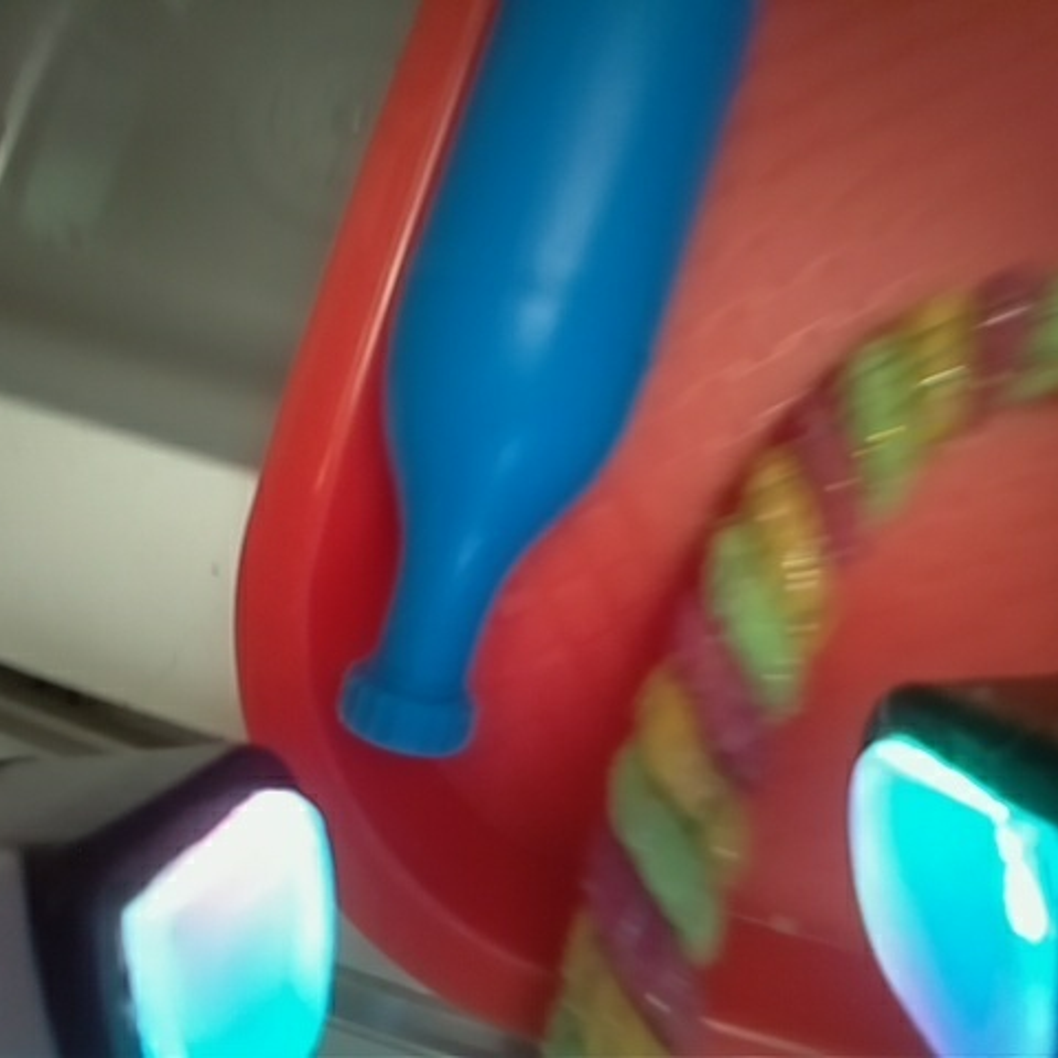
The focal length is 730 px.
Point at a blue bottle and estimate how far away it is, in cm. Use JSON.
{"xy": [536, 331], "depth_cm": 8.3}
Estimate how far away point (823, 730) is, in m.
0.107
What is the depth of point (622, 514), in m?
0.107
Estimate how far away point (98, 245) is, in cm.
12.0
